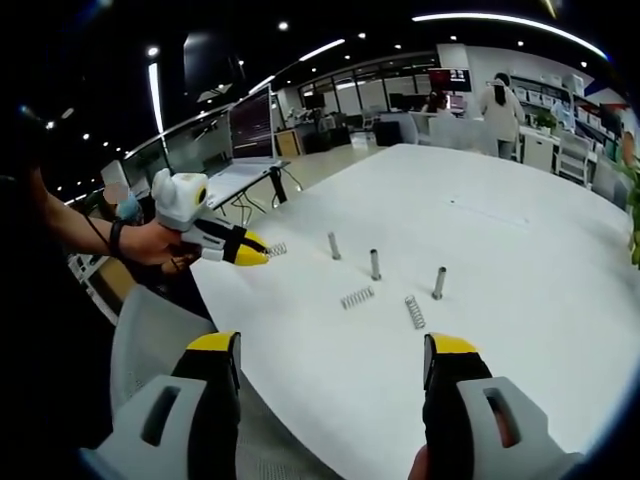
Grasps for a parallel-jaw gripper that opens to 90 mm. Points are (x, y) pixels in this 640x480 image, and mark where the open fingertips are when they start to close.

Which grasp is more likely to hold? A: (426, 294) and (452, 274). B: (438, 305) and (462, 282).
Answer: A

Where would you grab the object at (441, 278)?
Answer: [[428, 282], [449, 286]]

